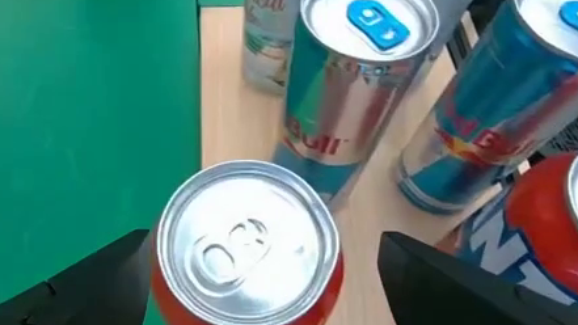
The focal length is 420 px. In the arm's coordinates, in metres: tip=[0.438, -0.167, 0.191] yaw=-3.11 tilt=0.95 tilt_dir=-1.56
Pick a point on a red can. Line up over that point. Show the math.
Red can: at (247, 260)
Spot straight below the gripper: (259, 276)
Offset right in the image ≈ -0.004 m
Offset up in the image ≈ 0.005 m
Image right, in the arm's axes = (cos(yaw), sin(yaw)) = (cos(-3.11), sin(-3.11)) = (-1.000, -0.032)
Image up, in the arm's axes = (-sin(yaw), cos(yaw)) = (0.032, -1.000)
Move = offset right × image right + offset up × image up = -0.004 × (-1.000, -0.032) + 0.005 × (0.032, -1.000) = (0.004, -0.005) m
Target = tip + move = (0.438, -0.167) + (0.004, -0.005) = (0.442, -0.172) m
Length of the move = √(0.004² + (-0.005)²) = 0.006 m
Lined up already (within 0.02 m)? 0.006 < 0.02, so yes
